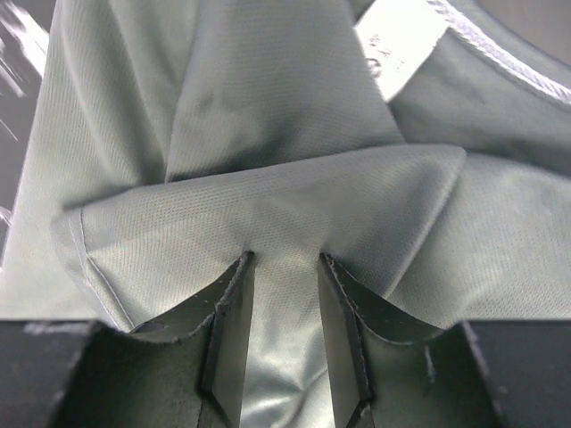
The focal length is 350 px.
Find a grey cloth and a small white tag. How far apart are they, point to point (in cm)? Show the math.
Grey cloth: at (207, 131), depth ≈ 13.0 cm
Small white tag: at (399, 31), depth ≈ 11.1 cm
Gap in the image plane ≈ 7.1 cm
Depth gap = 13.0 − 11.1 = 1.9 cm
Total distance = √(gap in the image plane² + depth gap²) = √(7.1² + 1.9²) = 7.3 cm
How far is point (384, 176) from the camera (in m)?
0.124
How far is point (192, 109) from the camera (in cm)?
12.9
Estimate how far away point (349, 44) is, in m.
0.114
